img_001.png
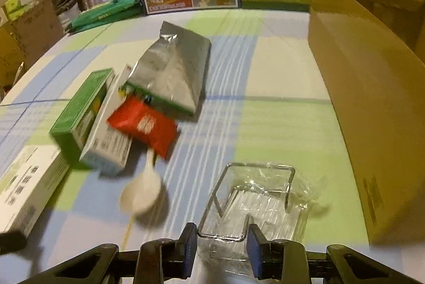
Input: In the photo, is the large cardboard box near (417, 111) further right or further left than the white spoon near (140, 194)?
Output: Right.
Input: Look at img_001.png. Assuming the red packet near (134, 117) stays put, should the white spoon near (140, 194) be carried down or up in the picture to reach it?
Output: Up.
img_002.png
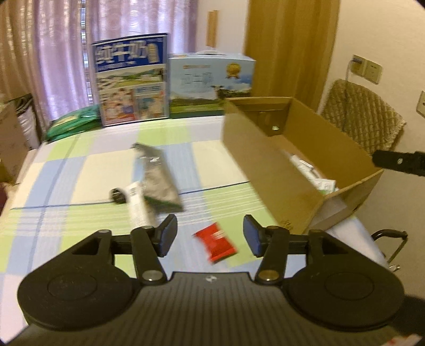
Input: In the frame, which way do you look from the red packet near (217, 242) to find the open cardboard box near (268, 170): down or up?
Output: Up.
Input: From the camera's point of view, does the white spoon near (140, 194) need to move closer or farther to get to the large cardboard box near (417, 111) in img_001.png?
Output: Closer.
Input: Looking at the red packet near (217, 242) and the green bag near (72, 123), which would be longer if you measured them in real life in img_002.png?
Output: The green bag.
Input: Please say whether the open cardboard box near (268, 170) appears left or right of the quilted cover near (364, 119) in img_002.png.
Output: Left.
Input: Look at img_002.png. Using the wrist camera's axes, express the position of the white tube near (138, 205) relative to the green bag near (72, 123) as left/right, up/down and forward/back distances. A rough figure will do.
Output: 329 millimeters right, 207 millimeters down, 207 millimeters back.
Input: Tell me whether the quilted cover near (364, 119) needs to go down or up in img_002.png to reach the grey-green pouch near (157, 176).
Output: Down.
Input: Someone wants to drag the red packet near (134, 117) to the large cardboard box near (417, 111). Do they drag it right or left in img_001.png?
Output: Right.
